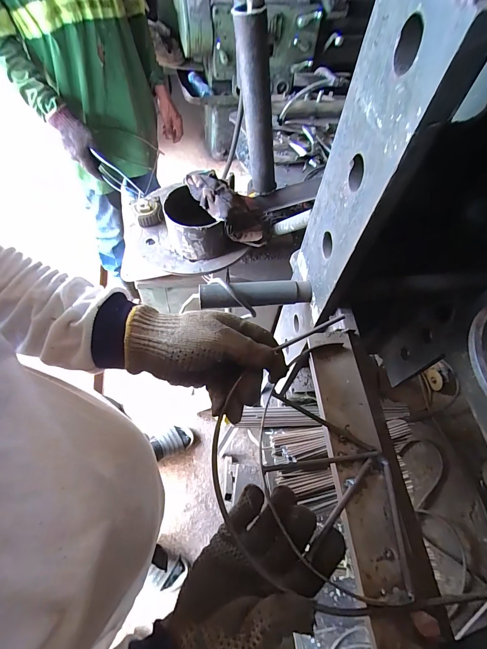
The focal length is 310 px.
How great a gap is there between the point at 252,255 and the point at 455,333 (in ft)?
1.38

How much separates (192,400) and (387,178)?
1181 mm

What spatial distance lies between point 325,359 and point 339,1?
203.1cm

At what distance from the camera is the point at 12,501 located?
0.680 ft

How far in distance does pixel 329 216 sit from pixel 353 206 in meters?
0.06

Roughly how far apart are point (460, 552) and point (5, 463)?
1.39 m

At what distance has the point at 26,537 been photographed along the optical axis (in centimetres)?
20.4

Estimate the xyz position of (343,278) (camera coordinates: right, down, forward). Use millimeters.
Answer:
(111, -51, 348)

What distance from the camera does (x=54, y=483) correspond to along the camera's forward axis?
0.23 metres

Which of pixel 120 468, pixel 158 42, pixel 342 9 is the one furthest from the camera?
pixel 158 42

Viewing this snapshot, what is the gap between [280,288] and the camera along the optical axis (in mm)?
440

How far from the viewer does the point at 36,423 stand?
9.27 inches

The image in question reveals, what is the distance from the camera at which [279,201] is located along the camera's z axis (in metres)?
0.71

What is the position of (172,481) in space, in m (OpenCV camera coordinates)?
(-0.260, 0.573, 1.150)

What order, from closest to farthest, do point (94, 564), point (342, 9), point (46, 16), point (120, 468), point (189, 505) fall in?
point (94, 564)
point (120, 468)
point (46, 16)
point (189, 505)
point (342, 9)

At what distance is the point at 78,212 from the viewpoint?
1175 millimetres

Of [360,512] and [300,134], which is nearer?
[360,512]

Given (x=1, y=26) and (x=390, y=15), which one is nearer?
(x=390, y=15)

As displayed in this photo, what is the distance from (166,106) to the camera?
3.218ft

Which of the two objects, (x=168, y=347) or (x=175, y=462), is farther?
(x=175, y=462)

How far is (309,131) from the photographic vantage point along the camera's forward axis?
0.80 m

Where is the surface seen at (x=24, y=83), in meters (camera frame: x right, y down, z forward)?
(-0.496, -0.546, 0.712)

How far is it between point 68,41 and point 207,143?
173.8cm
